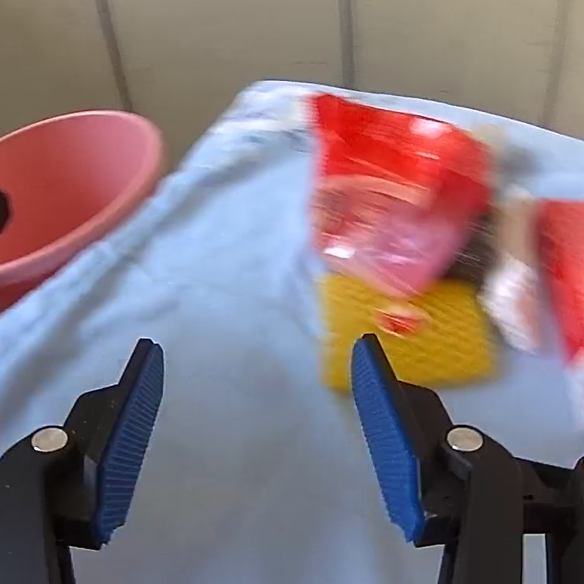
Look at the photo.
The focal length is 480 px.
Input: If the left half of the photo were blacked out, could you still see the plastic bag at pixel (x=399, y=198)?
1. no
2. yes
Output: 2.
Input: If this image were displayed mirrored, would the plastic bag at pixel (x=399, y=198) show up on the right or left half?
1. right
2. left
Output: 2.
